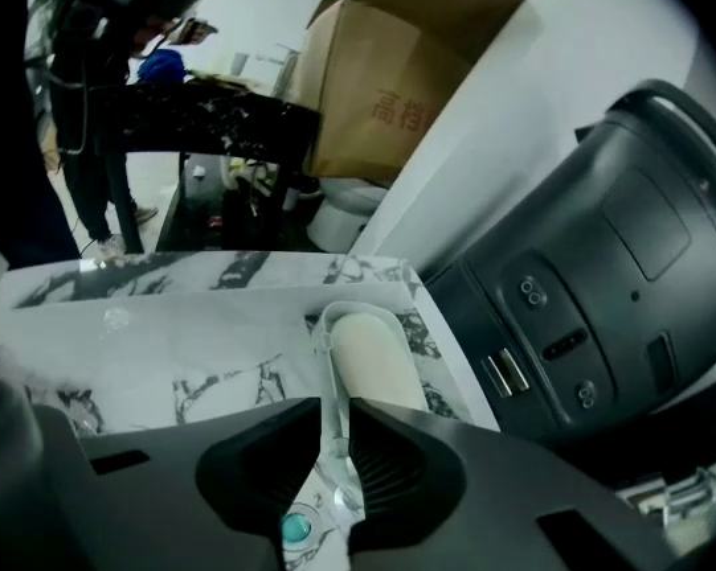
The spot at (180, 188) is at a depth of 69 centimeters.
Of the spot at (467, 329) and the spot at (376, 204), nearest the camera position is the spot at (467, 329).
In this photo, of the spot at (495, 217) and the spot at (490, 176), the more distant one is the spot at (495, 217).
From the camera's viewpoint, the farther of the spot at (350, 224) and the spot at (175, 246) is the spot at (350, 224).
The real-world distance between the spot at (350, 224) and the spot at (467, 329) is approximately 66 centimeters.
